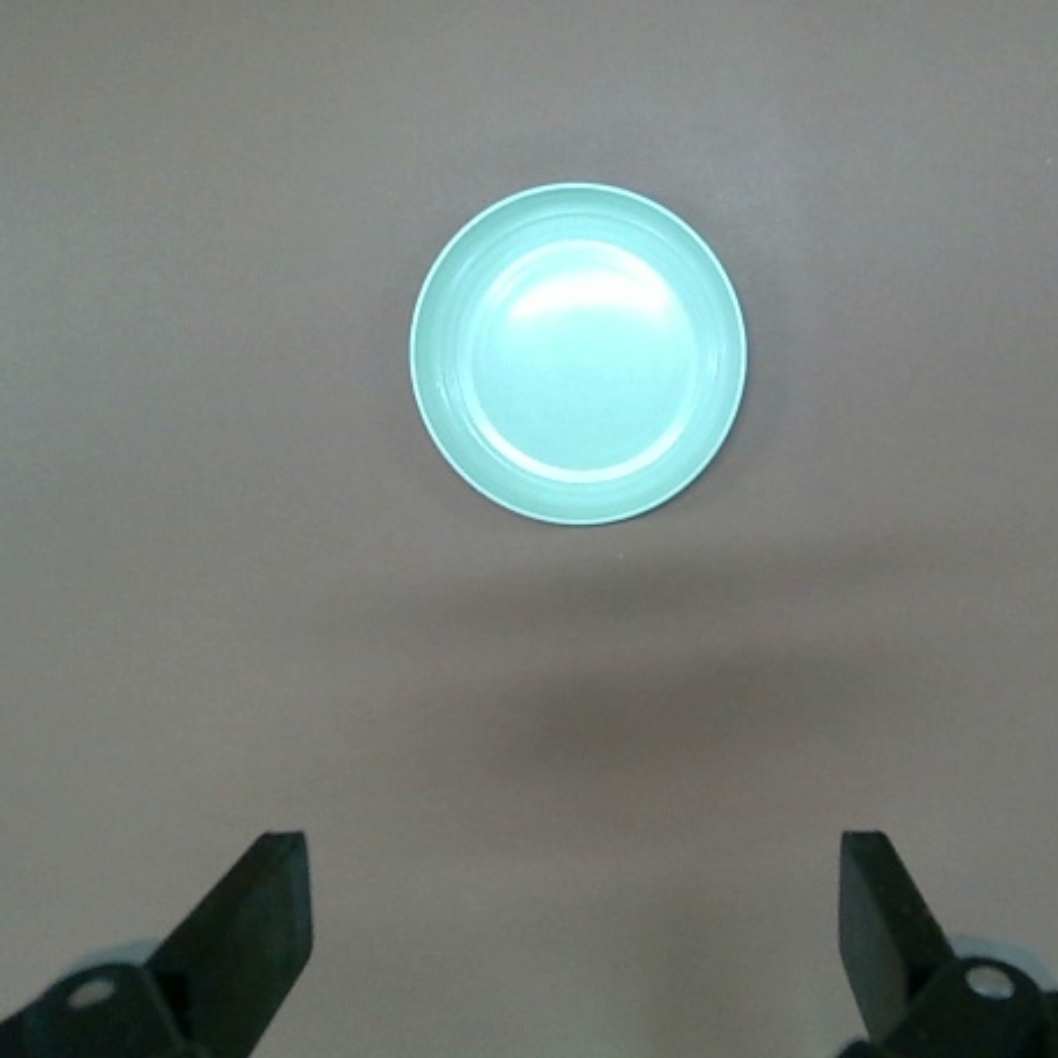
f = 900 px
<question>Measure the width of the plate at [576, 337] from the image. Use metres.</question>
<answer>The plate at [576, 337] measures 0.195 m across.</answer>
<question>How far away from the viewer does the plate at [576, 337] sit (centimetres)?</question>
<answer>Seen from the camera, the plate at [576, 337] lies at a depth of 54.1 cm.</answer>
